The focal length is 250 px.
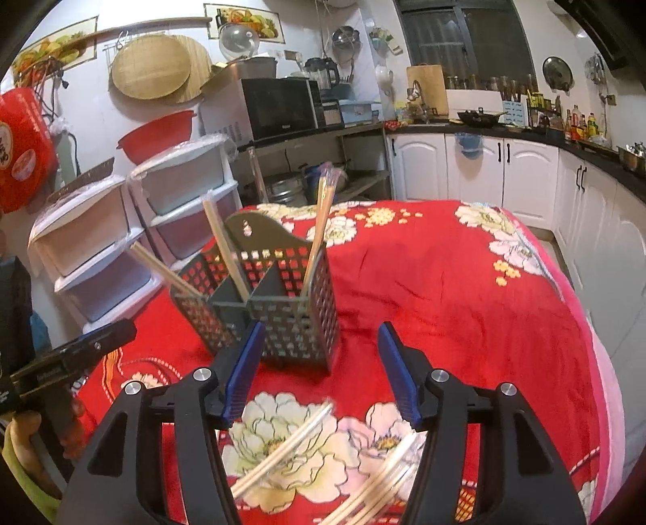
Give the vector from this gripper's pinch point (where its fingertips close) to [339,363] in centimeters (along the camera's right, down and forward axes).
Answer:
(1.9, 7.1, 12.8)

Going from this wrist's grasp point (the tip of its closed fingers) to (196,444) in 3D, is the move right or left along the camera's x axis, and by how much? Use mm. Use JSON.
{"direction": "left", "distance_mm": 34}

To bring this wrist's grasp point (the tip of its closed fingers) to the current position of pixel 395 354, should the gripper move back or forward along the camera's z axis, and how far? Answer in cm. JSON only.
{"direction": "back", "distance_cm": 3.7}

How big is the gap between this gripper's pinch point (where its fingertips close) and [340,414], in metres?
0.130

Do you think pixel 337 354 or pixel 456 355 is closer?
pixel 456 355

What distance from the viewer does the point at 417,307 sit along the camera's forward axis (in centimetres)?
28.6

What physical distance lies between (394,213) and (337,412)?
1.428ft

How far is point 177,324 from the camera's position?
1.195ft

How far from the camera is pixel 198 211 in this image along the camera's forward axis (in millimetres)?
671

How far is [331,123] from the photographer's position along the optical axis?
109.8 centimetres

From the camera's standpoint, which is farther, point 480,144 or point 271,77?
point 480,144

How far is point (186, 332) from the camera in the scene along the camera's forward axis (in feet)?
1.126

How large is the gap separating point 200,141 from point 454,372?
0.813 meters

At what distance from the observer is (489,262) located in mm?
330

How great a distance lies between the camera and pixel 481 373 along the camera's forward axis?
192mm

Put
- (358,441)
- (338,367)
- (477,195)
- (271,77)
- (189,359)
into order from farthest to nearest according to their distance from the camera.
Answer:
1. (477,195)
2. (271,77)
3. (189,359)
4. (338,367)
5. (358,441)

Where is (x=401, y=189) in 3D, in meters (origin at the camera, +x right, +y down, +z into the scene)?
(0.606, -0.568, 1.720)

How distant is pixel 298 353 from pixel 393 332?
6.55 inches

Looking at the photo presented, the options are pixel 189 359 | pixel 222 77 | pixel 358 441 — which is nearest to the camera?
pixel 358 441

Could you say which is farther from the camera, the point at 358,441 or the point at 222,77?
the point at 222,77

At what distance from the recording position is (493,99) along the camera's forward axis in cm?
127.4

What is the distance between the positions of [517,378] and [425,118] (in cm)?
201.4

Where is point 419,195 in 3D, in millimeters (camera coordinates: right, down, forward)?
(725, -510, 1665)

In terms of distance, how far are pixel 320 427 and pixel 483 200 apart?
5.664 feet

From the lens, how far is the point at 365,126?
4.338 ft

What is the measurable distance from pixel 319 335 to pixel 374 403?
0.283ft

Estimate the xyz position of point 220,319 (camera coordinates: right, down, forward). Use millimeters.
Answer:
(-107, 58, 246)
